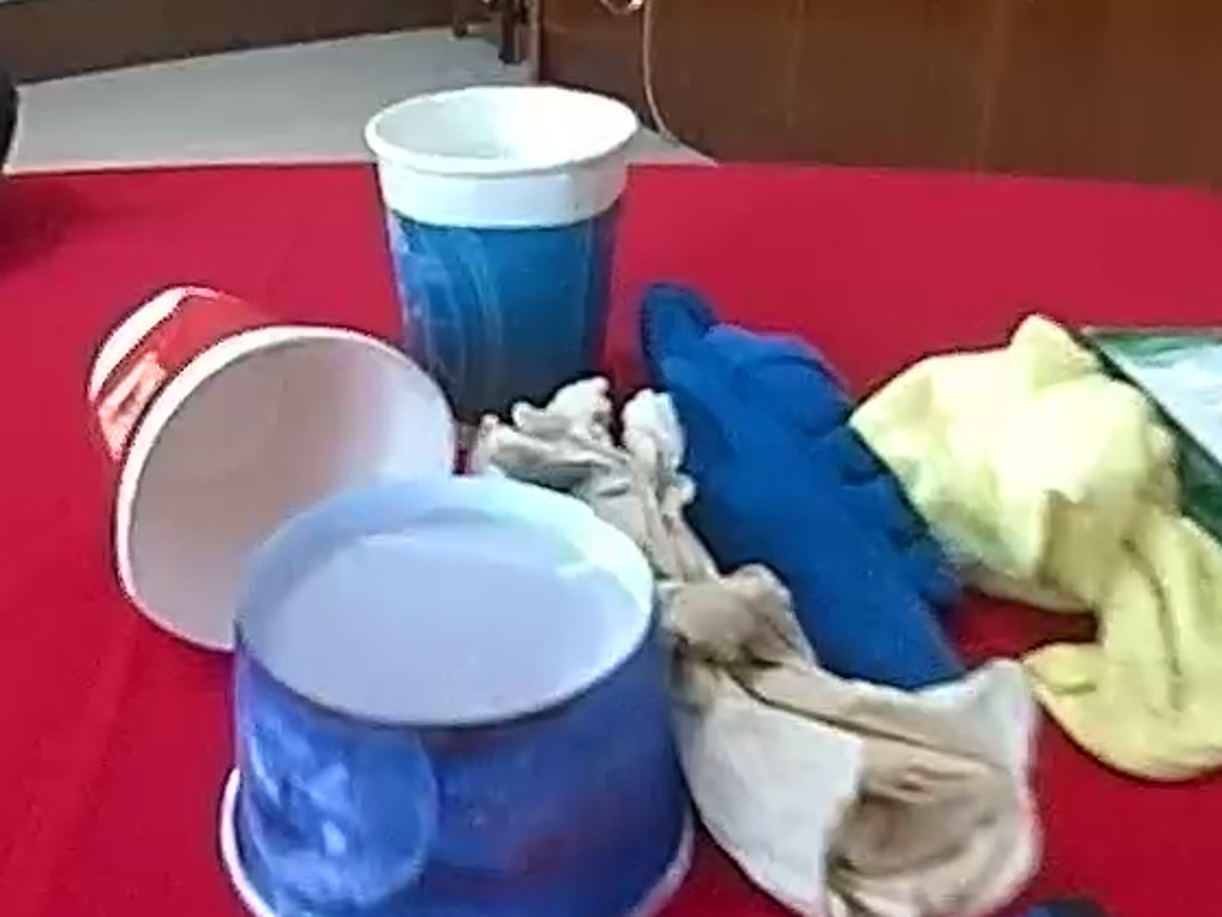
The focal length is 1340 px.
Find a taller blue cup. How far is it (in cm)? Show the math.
Location: (507, 249)
Opposite edges: (392, 267), (619, 222)
Size in pixels = √((619 - 392)² + (267 - 222)²) = 231 px
Real size ≈ 5.8 cm
Distance = focal length · real size / size in pixels = 1340 · 5.8 / 231 = 33.6 cm
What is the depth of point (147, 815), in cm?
24.2
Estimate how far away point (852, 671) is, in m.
0.26
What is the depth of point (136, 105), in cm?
236.1
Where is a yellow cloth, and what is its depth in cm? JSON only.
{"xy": [1096, 533], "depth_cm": 25.7}
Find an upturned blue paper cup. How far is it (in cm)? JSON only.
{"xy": [452, 773], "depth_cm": 19.3}
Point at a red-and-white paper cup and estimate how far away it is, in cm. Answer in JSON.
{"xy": [245, 446], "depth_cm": 26.8}
